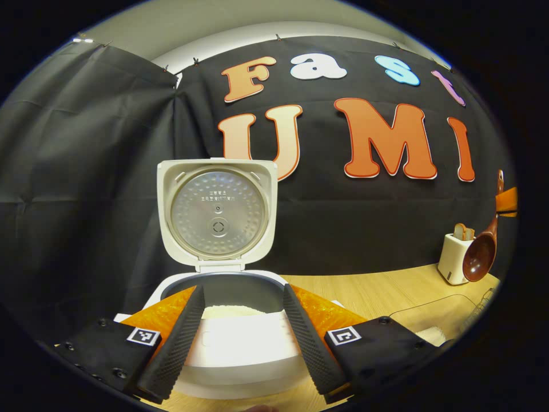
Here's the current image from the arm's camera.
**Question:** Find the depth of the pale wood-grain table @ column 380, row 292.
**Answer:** 0.462 metres.

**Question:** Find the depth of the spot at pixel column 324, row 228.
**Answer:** 0.606 metres.

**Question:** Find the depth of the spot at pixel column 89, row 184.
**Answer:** 0.380 metres.

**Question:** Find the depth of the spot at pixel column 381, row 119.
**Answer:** 0.485 metres.

